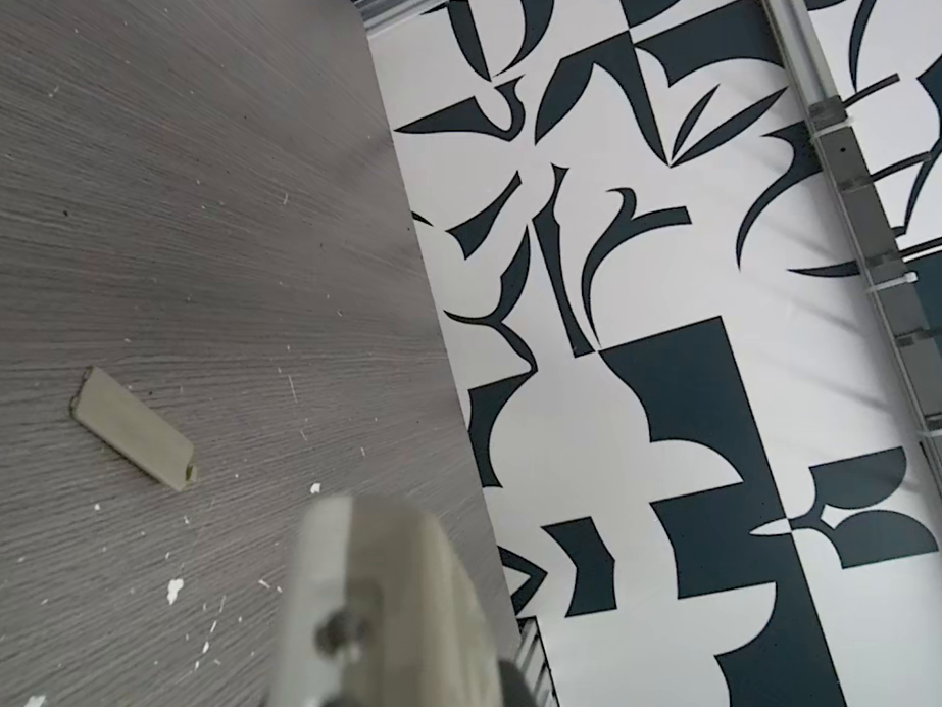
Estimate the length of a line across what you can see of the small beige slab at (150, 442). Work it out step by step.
True span ≈ 5.8 cm
Edges: (81, 388), (193, 476)
Span in pixels = √((193 - 81)² + (476 - 388)²) = 142 px
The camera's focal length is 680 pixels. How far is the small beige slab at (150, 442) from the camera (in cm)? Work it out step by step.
Depth = focal length · true span / span in pixels = 680 · 5.8 / 142 = 27.8 cm
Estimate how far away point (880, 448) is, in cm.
68.5
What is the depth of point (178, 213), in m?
0.35
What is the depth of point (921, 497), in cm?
67.1
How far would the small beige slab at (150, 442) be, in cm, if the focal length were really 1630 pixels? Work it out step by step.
Depth = focal length · true span / span in pixels = 1630 · 5.8 / 142 = 66.6 cm
